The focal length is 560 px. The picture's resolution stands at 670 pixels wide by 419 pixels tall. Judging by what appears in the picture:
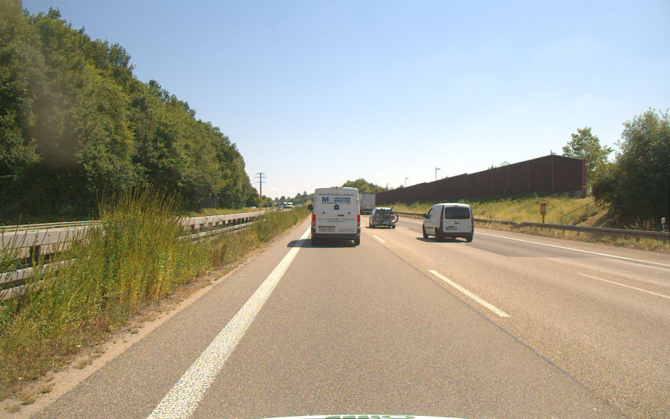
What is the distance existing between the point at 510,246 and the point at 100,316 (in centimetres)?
1976

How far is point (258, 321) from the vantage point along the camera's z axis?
7.67m

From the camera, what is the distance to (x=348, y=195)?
839 inches

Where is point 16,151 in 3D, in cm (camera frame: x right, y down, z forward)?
(-2322, -377, 4045)

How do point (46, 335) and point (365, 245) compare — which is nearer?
point (46, 335)

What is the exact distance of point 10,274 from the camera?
6115mm

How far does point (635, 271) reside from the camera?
47.6ft

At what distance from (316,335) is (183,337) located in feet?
5.20

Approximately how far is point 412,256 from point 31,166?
1388 inches

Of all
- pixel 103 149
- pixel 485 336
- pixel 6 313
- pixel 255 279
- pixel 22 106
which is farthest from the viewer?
pixel 103 149

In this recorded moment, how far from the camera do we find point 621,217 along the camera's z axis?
34.2 m

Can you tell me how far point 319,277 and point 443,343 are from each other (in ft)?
20.8

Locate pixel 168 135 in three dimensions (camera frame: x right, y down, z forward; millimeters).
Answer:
(-24444, -9552, 79790)

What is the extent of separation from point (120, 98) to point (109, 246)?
5871 cm

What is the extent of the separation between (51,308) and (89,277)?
111 centimetres

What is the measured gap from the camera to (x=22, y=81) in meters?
41.5

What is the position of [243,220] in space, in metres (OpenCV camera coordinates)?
(-4.81, 0.66, 27.84)

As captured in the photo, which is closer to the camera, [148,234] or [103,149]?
[148,234]

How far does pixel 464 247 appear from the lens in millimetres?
22921

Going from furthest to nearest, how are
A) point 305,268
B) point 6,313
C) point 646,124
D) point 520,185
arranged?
1. point 520,185
2. point 646,124
3. point 305,268
4. point 6,313

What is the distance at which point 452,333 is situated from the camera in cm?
701

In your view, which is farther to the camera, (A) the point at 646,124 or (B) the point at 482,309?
(A) the point at 646,124

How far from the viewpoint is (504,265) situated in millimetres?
15576
